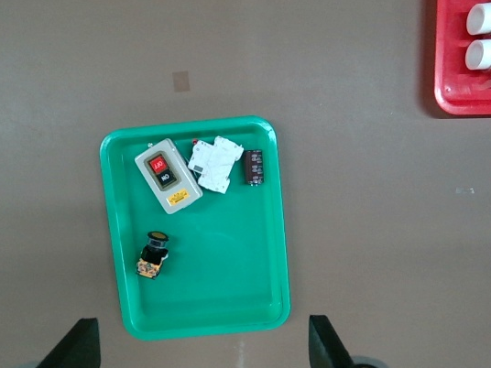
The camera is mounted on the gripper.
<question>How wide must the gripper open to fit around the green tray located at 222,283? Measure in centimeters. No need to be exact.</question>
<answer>26 centimeters</answer>
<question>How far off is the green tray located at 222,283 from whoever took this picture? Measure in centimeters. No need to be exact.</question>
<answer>57 centimeters</answer>
